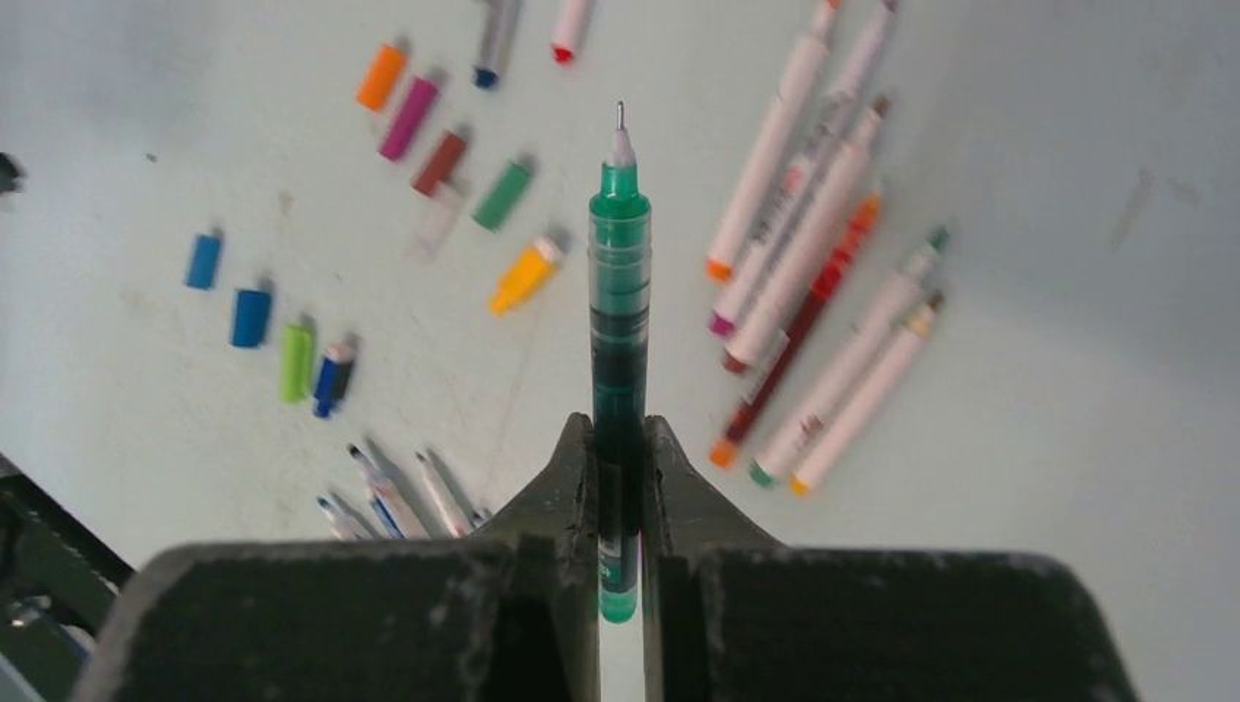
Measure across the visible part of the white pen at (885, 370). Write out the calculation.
Real size ≈ 8.7 cm
Endpoints: (796, 492), (941, 296)
Size in the image = √((941 - 796)² + (492 - 296)²) = 244 px
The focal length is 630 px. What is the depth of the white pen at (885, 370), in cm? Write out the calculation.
Distance = focal length × real size / size in the image = 630 × 8.7 / 244 = 22.5 cm
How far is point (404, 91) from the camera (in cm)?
30.4
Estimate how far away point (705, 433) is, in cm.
25.6
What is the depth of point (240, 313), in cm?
33.9
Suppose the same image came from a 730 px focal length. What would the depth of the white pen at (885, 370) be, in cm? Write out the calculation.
Distance = focal length × real size / size in the image = 730 × 8.7 / 244 = 26.0 cm
